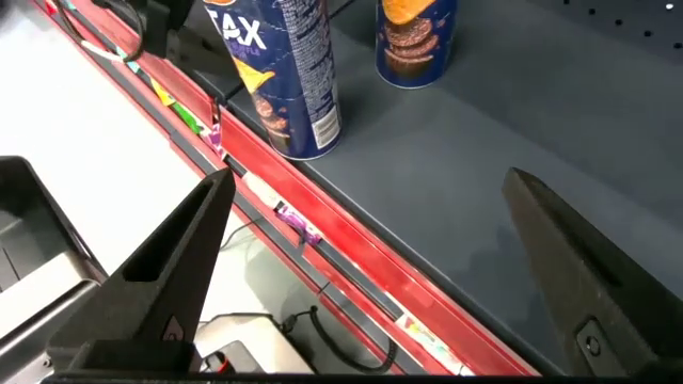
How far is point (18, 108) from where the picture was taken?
1.573 metres

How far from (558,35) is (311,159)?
263 millimetres

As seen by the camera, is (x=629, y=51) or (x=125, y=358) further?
(x=629, y=51)

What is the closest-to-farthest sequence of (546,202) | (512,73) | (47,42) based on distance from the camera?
(546,202) < (512,73) < (47,42)

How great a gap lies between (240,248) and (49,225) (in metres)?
0.819

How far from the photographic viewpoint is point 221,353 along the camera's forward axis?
0.872 m

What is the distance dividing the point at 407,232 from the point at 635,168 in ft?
0.591

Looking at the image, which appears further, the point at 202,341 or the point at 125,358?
the point at 202,341

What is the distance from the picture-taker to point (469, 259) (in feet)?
0.802

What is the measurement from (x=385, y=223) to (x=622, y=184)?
0.178 meters

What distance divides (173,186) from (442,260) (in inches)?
50.17

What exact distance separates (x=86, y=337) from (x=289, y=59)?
0.160 m

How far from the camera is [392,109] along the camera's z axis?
0.309 m

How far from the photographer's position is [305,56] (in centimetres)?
19.3

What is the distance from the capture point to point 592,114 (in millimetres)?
289

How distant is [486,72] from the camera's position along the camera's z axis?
318 millimetres

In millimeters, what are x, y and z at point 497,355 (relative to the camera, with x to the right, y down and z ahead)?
(99, 101, 222)

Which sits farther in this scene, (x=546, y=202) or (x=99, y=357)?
(x=546, y=202)

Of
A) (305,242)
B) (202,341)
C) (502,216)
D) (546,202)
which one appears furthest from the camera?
(202,341)

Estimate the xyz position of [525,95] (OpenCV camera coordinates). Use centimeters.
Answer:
(15.9, -8.6, 30.3)

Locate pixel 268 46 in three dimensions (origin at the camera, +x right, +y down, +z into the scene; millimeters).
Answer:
(-38, -77, 181)

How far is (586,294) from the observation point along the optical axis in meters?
0.083

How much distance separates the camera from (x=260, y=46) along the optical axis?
182mm
